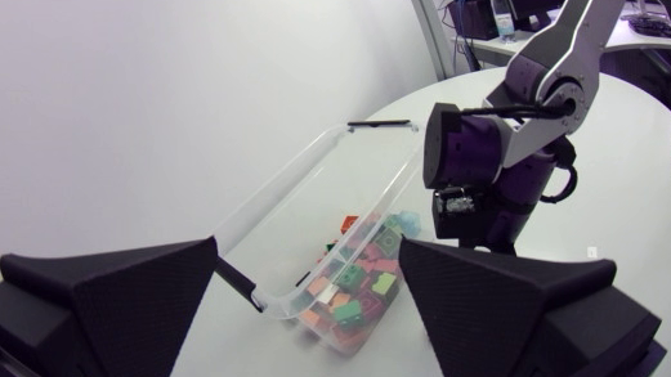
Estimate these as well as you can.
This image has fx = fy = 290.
By my estimate, the container located at (x=294, y=185) is 41.6 centimeters from the camera.
The direct distance between the container located at (x=294, y=185) and the point at (x=179, y=175) works out to 27.7 centimeters.
As the crow flies, the point at (x=189, y=251) to the point at (x=484, y=152) is 20.3 centimeters.
From the lens, the point at (x=484, y=152) is about 20.0 centimeters away.
The distance from the point at (x=426, y=232) to the point at (x=231, y=366) is 35.1 centimeters.
The z-distance from the camera to the point at (x=189, y=251) is 7.9 centimeters.
